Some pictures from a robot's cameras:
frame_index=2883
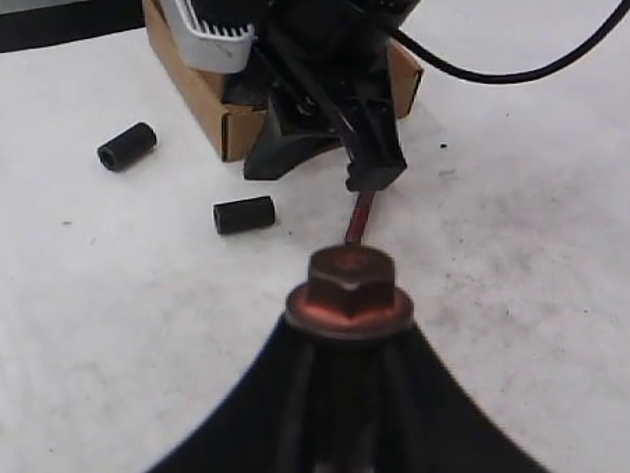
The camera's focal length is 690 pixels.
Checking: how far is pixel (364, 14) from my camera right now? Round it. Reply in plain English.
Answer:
Looks like 27 centimeters.
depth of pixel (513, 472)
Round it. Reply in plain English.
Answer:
That's 7 centimeters.
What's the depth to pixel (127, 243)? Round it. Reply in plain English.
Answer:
It's about 40 centimeters away.
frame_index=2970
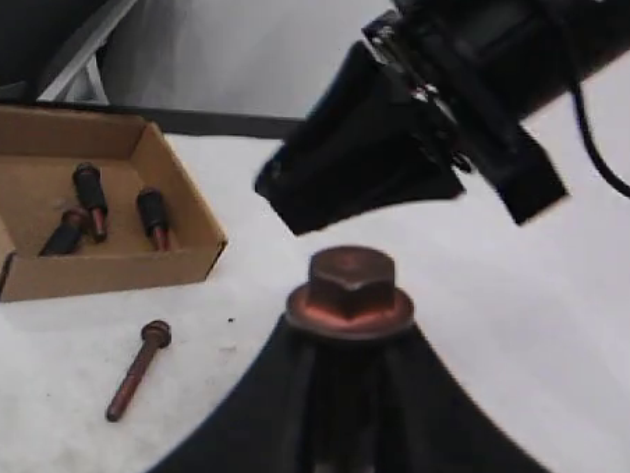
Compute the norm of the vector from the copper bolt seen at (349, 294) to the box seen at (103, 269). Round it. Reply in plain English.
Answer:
Best guess: 39 centimeters.
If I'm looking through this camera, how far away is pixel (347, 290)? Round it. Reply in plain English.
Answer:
Estimated at 10 centimeters.
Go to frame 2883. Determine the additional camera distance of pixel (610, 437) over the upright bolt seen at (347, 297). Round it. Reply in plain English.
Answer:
About 24 centimeters.
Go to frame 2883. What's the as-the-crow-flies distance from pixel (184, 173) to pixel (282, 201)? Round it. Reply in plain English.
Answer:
I get 7 centimeters.
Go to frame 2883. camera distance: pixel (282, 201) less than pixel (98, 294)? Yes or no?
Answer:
No
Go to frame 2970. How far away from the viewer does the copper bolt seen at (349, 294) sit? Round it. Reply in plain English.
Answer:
Looks like 10 centimeters.
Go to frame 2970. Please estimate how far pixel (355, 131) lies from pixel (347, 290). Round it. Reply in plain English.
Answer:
Around 16 centimeters.
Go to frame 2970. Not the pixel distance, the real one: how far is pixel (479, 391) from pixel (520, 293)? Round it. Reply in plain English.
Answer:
About 20 centimeters, straight-line.
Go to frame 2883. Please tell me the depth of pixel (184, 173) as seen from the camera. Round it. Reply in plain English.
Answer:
Roughly 44 centimeters.
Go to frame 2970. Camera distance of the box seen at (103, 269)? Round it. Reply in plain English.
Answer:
Somewhere near 46 centimeters.
